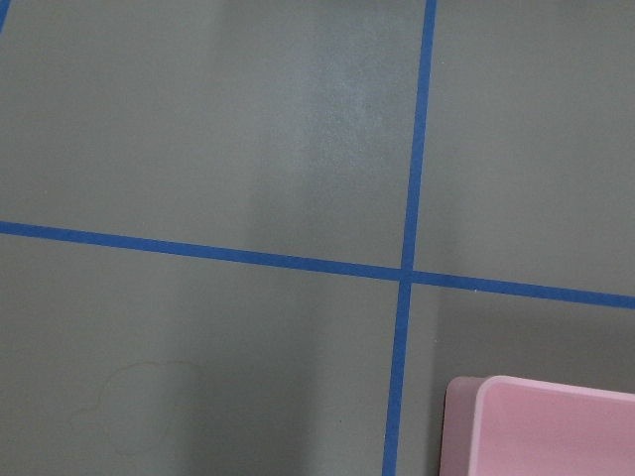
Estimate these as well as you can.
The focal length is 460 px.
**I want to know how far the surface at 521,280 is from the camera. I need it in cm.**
approx. 37 cm

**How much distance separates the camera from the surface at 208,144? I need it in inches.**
approx. 16 in

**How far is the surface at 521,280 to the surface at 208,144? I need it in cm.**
approx. 29 cm

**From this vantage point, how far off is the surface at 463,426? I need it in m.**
approx. 0.28 m

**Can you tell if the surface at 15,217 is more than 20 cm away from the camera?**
yes

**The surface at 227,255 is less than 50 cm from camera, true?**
yes

